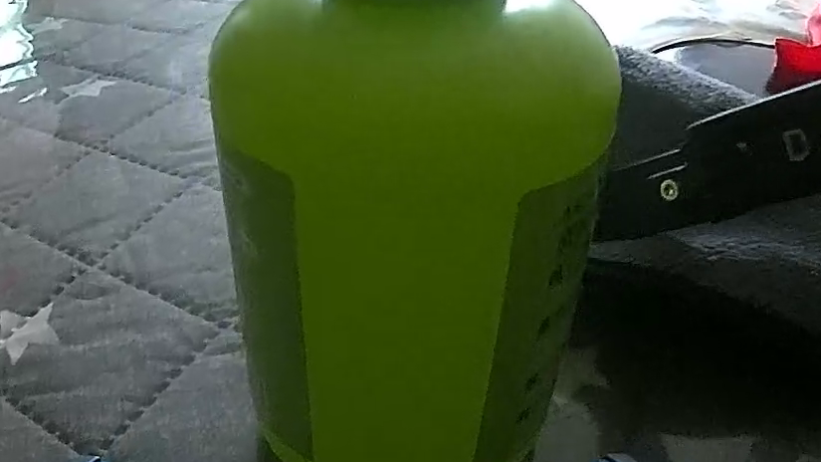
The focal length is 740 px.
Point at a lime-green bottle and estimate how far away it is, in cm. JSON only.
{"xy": [413, 115], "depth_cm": 10.1}
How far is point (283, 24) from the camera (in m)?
0.108
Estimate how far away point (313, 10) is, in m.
0.108
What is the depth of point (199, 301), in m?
0.223
